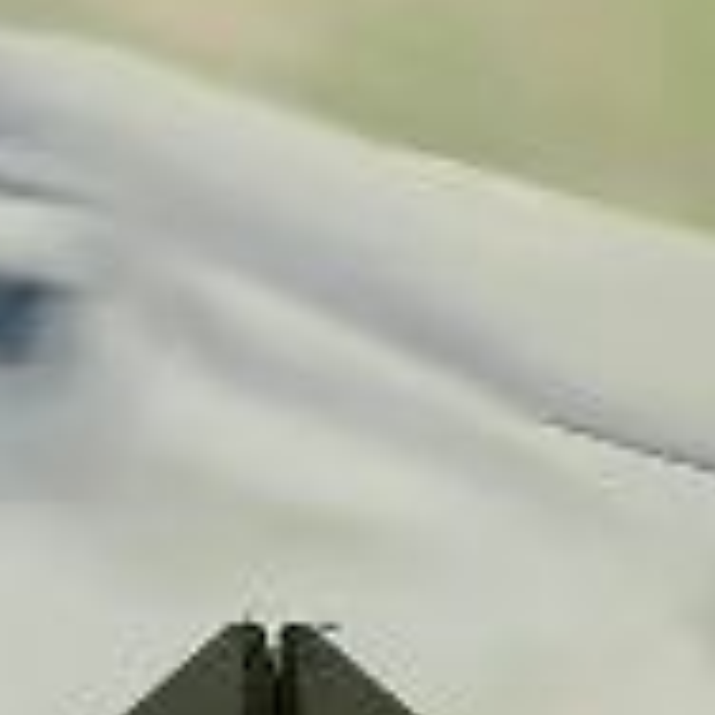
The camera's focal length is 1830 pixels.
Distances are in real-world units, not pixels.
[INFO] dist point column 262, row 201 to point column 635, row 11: 0.088 m
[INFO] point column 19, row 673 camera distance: 0.317 m
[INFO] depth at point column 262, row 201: 0.325 m
